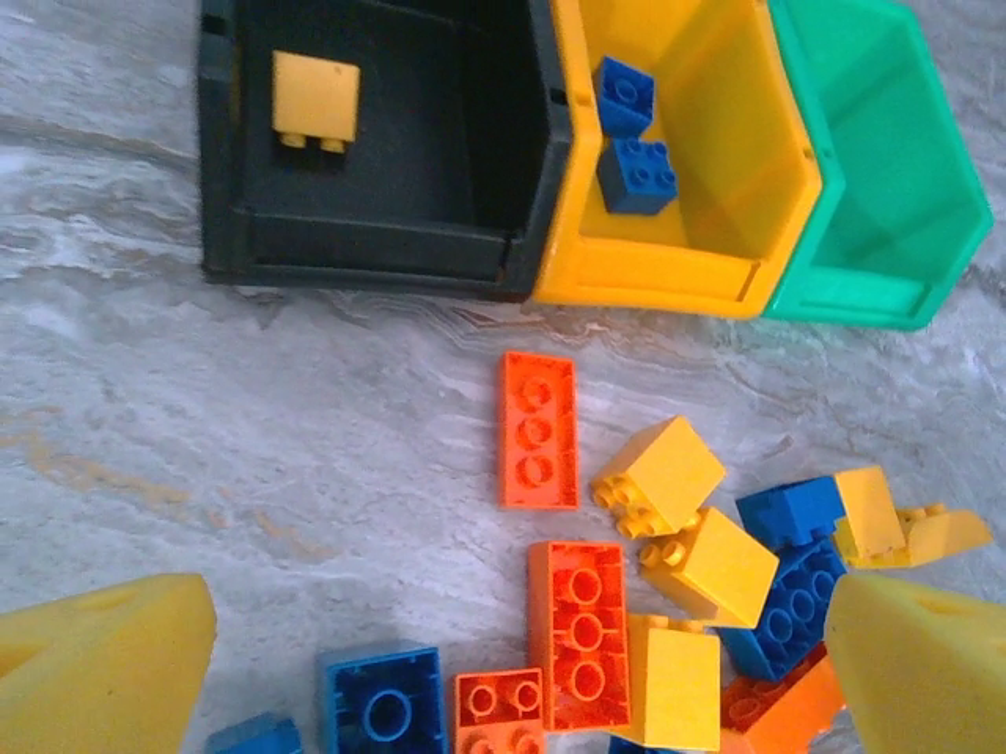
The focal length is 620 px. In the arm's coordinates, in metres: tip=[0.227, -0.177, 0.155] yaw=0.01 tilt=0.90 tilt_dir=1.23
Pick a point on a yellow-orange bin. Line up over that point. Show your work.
Yellow-orange bin: pixel (711, 255)
Spot straight below the gripper: (359, 617)
Gap right in the image ≈ 0.132 m
Gap up in the image ≈ 0.151 m
Image right, in the arm's axes = (cos(yaw), sin(yaw)) = (cos(0.01), sin(0.01)) = (1.000, 0.010)
Image up, in the arm's axes = (-sin(yaw), cos(yaw)) = (-0.010, 1.000)
Move = gap right · image right + gap up · image up = 0.132 · (1.000, 0.010) + 0.151 · (-0.010, 1.000) = (0.130, 0.152) m
New position = tip + move = (0.227, -0.177) + (0.130, 0.152) = (0.357, -0.025) m
Distance to move = √(0.130² + 0.152²) = 0.200 m
Lined up already (within 0.02 m)? 0.200 ≥ 0.02, so no
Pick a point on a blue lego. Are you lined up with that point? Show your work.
Blue lego: pixel (379, 690)
Spot straight below the gripper: (359, 617)
Gap right in the image ≈ 0.002 m
Gap up in the image ≈ -0.020 m
Image right, in the arm's axes = (cos(yaw), sin(yaw)) = (cos(0.01), sin(0.01)) = (1.000, 0.010)
Image up, in the arm's axes = (-sin(yaw), cos(yaw)) = (-0.010, 1.000)
Move = gap right · image right + gap up · image up = 0.002 · (1.000, 0.010) + (-0.020) · (-0.010, 1.000) = (0.002, -0.020) m
New position = tip + move = (0.227, -0.177) + (0.002, -0.020) = (0.229, -0.197) m
Distance to move = √(0.002² + (-0.020)²) = 0.02010 m
Lined up (within 0.02 m)? 0.02010 ≥ 0.02, so no
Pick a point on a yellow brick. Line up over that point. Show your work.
Yellow brick: pixel (711, 566)
Spot straight below the gripper: (359, 617)
Gap right in the image ≈ 0.129 m
Gap up in the image ≈ 0.020 m
Image right, in the arm's axes = (cos(yaw), sin(yaw)) = (cos(0.01), sin(0.01)) = (1.000, 0.010)
Image up, in the arm's axes = (-sin(yaw), cos(yaw)) = (-0.010, 1.000)
Move = gap right · image right + gap up · image up = 0.129 · (1.000, 0.010) + 0.020 · (-0.010, 1.000) = (0.129, 0.021) m
New position = tip + move = (0.227, -0.177) + (0.129, 0.021) = (0.356, -0.156) m
Distance to move = √(0.129² + 0.021²) = 0.131 m
Lined up already (within 0.02 m)? 0.131 ≥ 0.02, so no
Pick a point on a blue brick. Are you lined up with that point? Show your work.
Blue brick: pixel (637, 179)
Spot straight below the gripper: (359, 617)
Gap right in the image ≈ 0.109 m
Gap up in the image ≈ 0.199 m
Image right, in the arm's axes = (cos(yaw), sin(yaw)) = (cos(0.01), sin(0.01)) = (1.000, 0.010)
Image up, in the arm's axes = (-sin(yaw), cos(yaw)) = (-0.010, 1.000)
Move = gap right · image right + gap up · image up = 0.109 · (1.000, 0.010) + 0.199 · (-0.010, 1.000) = (0.107, 0.200) m
New position = tip + move = (0.227, -0.177) + (0.107, 0.200) = (0.334, 0.023) m
Distance to move = √(0.107² + 0.200²) = 0.227 m
Lined up (within 0.02 m)? 0.227 ≥ 0.02, so no
